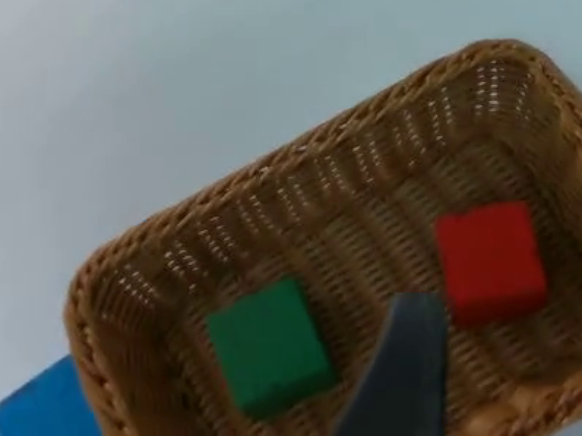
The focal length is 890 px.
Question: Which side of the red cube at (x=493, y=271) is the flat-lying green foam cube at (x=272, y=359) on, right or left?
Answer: Left

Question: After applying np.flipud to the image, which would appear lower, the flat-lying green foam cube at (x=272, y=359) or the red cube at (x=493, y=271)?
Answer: The red cube

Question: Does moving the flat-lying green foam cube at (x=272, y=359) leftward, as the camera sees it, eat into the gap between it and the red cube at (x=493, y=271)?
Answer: No

